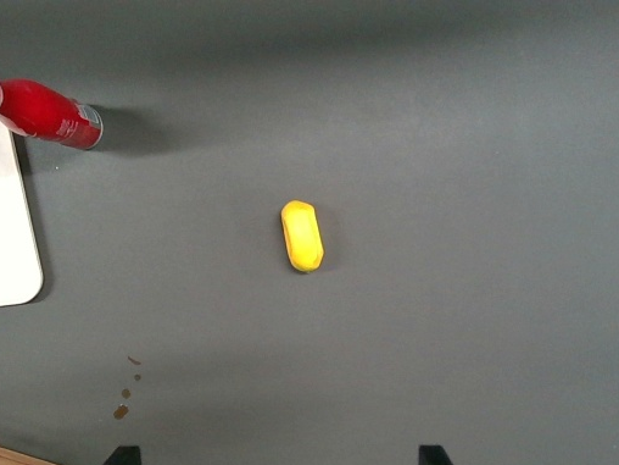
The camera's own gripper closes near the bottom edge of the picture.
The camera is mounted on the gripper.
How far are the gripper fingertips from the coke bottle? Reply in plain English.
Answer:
Straight-line range from the fingertips to the coke bottle: 16.5 inches.
